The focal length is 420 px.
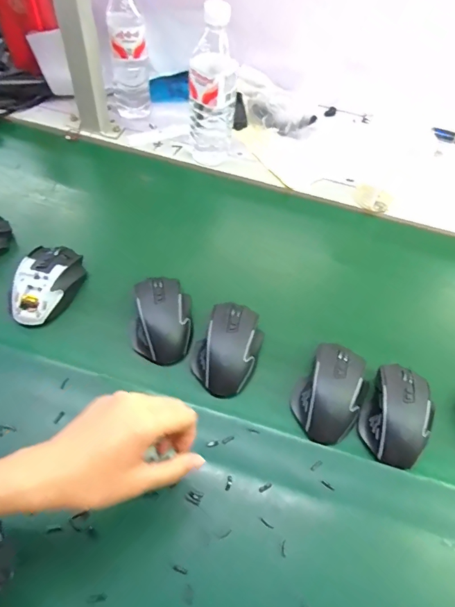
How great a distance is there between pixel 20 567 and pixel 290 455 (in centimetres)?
26.1

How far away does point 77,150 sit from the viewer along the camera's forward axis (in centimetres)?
73.0

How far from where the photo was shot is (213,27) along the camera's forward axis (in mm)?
552

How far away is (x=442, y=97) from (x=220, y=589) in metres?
0.93

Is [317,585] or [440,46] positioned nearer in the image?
[317,585]

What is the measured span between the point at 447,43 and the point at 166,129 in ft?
1.92

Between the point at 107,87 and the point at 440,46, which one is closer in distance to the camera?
the point at 107,87

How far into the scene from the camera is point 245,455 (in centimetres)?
43.0

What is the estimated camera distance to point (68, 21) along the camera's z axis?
1.963 feet

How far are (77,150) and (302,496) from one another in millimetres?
652

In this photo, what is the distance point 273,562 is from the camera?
379mm

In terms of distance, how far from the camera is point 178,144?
0.74 meters

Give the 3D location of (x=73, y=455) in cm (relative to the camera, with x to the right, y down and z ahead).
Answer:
(-10.8, 10.7, 29.4)

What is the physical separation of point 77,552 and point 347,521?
25.3cm

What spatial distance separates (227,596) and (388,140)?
31.43 inches

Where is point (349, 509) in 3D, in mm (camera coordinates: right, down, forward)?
(120, 203, 409)

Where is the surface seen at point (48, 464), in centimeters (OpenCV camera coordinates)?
(-12.5, 11.3, 29.3)

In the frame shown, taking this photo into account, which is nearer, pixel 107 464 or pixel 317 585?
pixel 107 464

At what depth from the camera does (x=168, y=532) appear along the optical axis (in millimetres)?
387

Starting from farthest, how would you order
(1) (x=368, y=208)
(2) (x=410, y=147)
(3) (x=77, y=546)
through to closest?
1. (2) (x=410, y=147)
2. (1) (x=368, y=208)
3. (3) (x=77, y=546)

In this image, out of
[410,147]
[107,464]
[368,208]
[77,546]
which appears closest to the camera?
[107,464]

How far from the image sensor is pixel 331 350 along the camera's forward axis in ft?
1.60

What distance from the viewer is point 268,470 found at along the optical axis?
422 millimetres
